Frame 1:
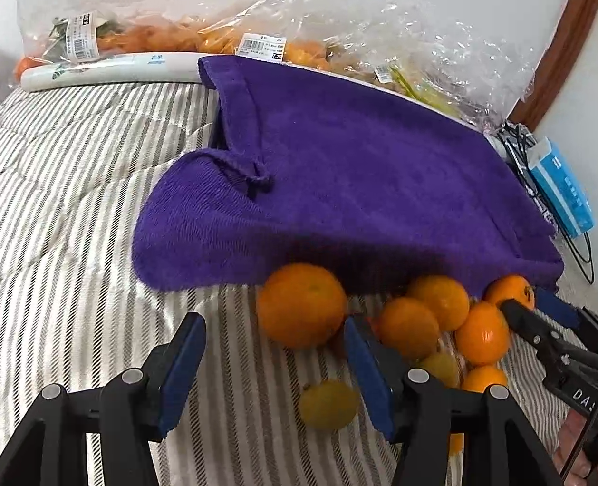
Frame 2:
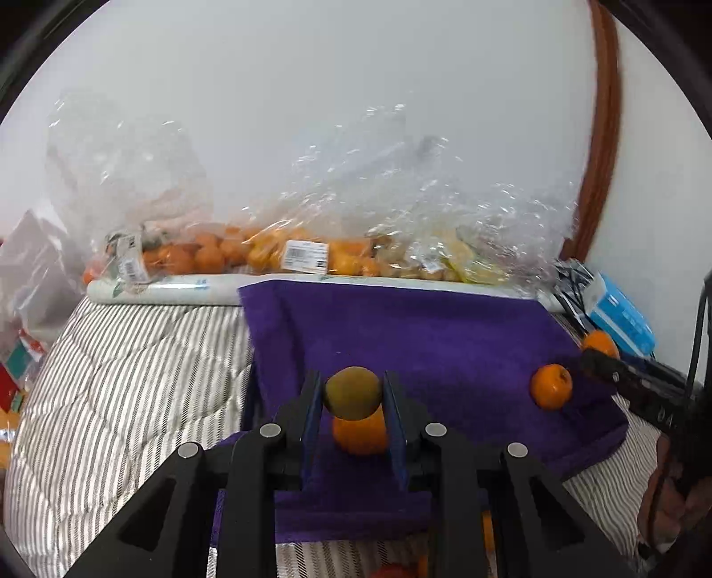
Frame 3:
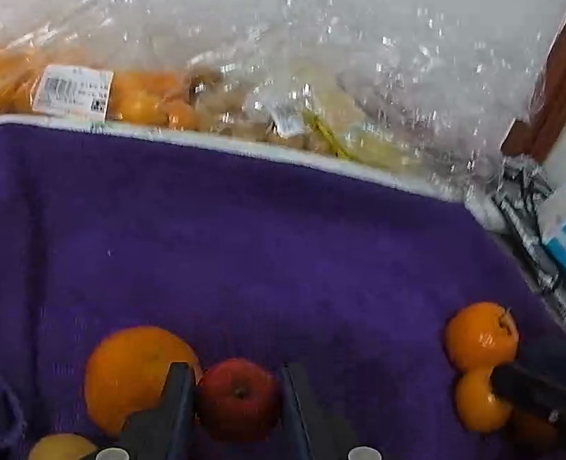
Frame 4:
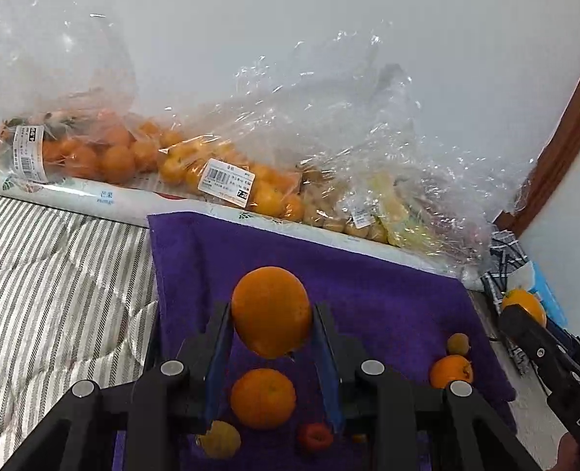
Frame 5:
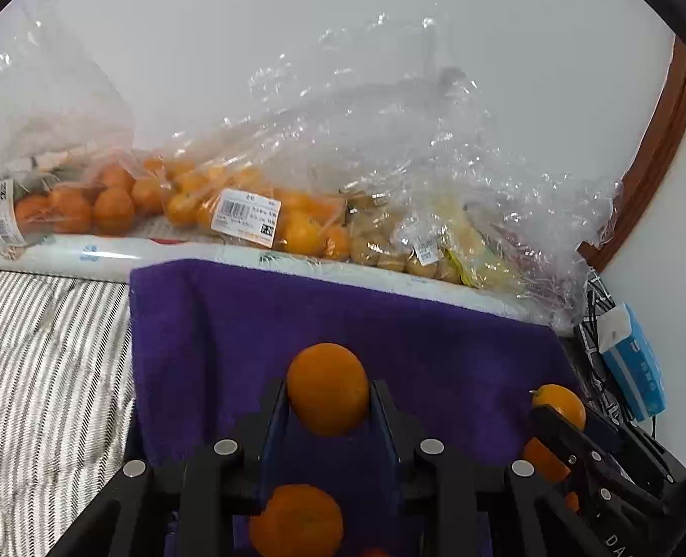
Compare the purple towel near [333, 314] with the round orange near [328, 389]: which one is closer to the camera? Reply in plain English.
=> The round orange, it seems.
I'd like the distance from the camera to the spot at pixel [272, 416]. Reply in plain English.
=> The depth is 88 mm.
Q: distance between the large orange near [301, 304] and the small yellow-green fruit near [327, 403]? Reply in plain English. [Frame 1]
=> About 44 mm apart.
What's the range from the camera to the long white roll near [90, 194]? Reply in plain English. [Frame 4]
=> About 221 mm from the camera.
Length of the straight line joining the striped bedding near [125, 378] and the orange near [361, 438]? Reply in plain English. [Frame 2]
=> Close to 205 mm.
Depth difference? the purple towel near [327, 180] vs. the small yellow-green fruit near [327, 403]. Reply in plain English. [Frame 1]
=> The purple towel near [327, 180] sits 96 mm further back.
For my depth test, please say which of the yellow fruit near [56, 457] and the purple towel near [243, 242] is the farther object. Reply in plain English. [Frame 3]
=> The farther one is the purple towel.
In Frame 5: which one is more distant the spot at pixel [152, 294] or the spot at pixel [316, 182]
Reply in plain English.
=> My answer is the spot at pixel [316, 182].
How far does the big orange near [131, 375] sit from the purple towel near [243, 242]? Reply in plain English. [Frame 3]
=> Estimated: 124 mm.
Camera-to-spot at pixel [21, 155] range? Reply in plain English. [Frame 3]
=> I'd estimate 181 mm.
